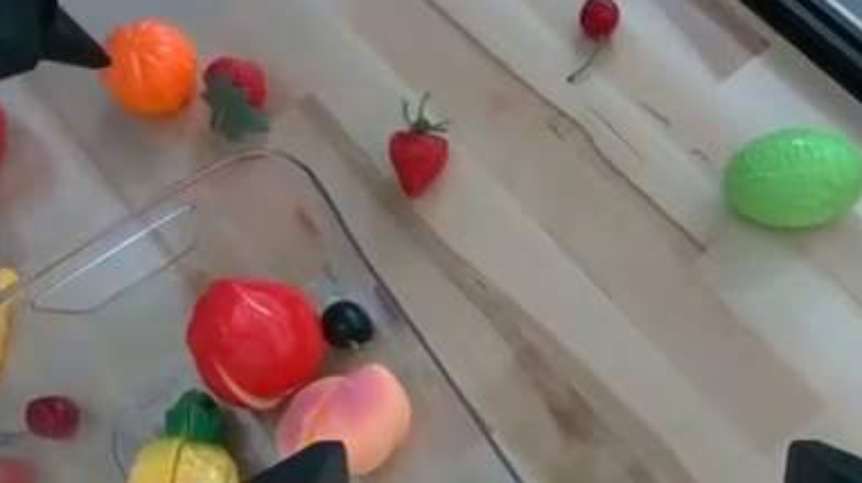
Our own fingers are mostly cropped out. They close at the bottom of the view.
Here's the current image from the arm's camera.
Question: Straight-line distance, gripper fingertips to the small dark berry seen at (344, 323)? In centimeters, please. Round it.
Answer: 27 cm, roughly.

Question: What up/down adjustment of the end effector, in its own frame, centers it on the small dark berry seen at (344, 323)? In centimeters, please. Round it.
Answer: Go 6 cm down.

